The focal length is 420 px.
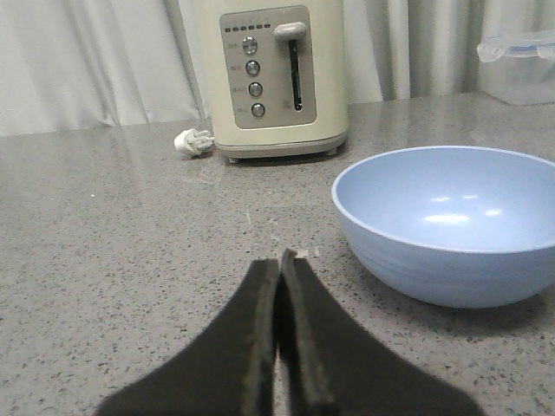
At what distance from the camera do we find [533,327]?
0.700 ft

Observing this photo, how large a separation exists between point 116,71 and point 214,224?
0.439 m

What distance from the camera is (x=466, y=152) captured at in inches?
11.40

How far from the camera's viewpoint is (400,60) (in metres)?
0.657

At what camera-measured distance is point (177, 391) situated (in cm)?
6.0

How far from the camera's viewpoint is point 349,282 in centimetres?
26.2

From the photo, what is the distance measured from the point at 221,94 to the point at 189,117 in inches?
11.31

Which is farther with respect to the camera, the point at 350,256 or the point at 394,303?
the point at 350,256

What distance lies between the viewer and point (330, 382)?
0.063 metres

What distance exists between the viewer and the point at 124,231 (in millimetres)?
357

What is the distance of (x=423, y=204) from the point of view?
29.9 cm

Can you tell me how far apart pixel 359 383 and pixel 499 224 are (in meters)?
0.250

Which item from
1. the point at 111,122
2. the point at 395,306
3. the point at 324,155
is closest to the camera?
the point at 395,306

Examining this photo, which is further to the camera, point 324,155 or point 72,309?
point 324,155

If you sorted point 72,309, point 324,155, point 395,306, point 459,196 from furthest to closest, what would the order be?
1. point 324,155
2. point 459,196
3. point 72,309
4. point 395,306

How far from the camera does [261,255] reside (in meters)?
0.301

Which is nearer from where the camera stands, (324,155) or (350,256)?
(350,256)

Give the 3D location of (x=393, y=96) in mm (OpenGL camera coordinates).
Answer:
(184, 148, -684)

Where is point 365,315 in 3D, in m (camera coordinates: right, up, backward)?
(0.048, -0.069, -0.235)

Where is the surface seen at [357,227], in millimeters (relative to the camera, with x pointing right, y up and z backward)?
(40, -19, -213)

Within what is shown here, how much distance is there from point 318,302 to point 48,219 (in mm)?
376

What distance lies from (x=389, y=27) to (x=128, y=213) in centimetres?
47.5

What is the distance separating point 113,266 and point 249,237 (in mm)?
100
